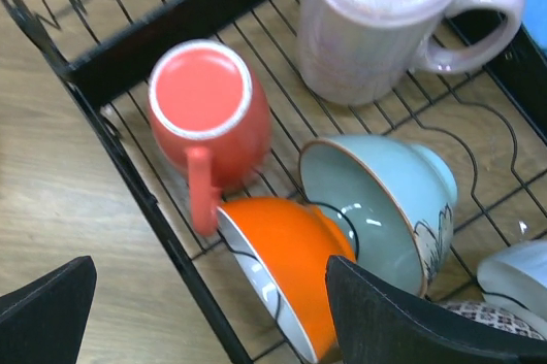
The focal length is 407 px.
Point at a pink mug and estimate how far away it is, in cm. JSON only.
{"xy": [372, 19], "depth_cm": 20.9}
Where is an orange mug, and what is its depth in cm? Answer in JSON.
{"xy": [212, 102], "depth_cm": 22.1}
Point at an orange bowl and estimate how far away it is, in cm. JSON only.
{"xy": [299, 257], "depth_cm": 21.9}
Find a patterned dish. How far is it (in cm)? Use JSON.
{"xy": [501, 319], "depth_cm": 22.1}
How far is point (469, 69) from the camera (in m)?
0.278
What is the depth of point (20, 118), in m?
0.373
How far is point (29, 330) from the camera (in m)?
0.101
